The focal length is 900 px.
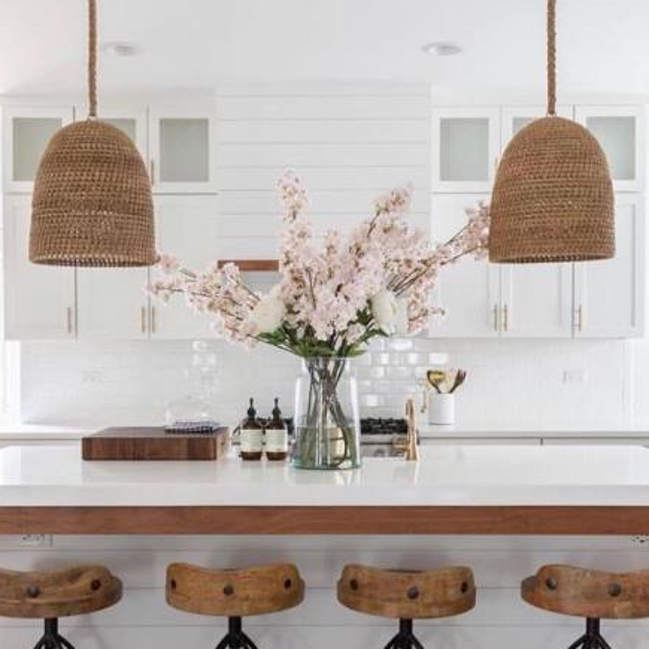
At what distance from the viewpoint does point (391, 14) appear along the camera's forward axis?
153 inches

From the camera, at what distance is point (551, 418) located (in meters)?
5.23

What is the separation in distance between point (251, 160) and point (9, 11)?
146 centimetres

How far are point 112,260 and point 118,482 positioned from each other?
63 cm

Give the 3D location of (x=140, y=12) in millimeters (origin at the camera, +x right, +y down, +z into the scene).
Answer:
(-766, -1297, 3864)

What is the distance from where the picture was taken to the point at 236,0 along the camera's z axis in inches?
147

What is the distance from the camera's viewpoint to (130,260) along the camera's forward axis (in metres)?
2.53

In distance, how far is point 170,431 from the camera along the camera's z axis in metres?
3.11

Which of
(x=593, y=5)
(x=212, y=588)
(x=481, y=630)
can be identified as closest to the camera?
(x=212, y=588)

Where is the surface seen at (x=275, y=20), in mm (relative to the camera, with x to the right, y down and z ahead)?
(-211, -1299, 3961)

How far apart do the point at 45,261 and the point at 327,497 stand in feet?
3.39

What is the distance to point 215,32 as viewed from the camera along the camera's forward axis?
4104 millimetres

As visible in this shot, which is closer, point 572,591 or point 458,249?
point 572,591

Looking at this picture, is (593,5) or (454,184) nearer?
(593,5)

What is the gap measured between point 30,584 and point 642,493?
1.71 metres

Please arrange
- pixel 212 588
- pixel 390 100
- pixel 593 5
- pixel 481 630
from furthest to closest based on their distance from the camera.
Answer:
pixel 390 100 > pixel 593 5 > pixel 481 630 > pixel 212 588

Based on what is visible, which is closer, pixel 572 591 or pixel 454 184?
pixel 572 591

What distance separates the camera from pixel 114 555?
2.82 m

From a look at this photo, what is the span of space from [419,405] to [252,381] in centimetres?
97

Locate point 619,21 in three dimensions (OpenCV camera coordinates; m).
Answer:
(1.26, -1.29, 3.95)

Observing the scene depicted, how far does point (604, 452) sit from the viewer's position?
3.21 m

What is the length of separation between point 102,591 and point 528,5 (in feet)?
9.32

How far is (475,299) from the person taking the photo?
4.99 m
